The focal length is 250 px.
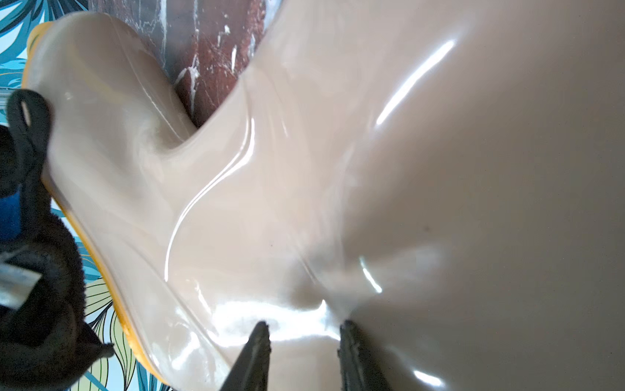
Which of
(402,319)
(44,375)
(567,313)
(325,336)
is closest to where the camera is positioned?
(567,313)

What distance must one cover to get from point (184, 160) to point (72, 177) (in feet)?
0.226

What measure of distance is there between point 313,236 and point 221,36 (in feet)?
0.368

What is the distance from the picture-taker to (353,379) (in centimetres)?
7.1

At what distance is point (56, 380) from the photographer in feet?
0.440

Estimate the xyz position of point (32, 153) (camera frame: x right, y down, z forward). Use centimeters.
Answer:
(-15.9, -2.2, 13.5)

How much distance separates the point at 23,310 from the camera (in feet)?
0.434

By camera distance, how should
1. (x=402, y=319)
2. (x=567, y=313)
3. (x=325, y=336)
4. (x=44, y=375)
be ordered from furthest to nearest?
1. (x=44, y=375)
2. (x=325, y=336)
3. (x=402, y=319)
4. (x=567, y=313)

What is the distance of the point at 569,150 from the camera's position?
49 millimetres

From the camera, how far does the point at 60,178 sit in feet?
0.453

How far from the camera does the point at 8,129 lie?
130 millimetres

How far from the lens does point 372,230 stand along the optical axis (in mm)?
79

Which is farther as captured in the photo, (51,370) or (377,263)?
(51,370)

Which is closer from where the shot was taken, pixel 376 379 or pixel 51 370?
pixel 376 379

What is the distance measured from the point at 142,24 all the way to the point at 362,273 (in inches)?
11.31

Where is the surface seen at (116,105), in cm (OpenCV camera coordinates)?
(-11.2, -4.8, 13.8)

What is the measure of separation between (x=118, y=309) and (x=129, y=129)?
0.106m

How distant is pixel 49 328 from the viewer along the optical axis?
139 millimetres

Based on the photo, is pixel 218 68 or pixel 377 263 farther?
pixel 218 68

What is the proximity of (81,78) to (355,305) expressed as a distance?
0.181 metres

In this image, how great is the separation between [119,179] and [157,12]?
13.9cm

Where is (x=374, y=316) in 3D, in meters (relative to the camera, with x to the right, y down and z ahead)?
(0.020, 0.037, 0.084)

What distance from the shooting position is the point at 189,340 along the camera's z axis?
0.485 feet
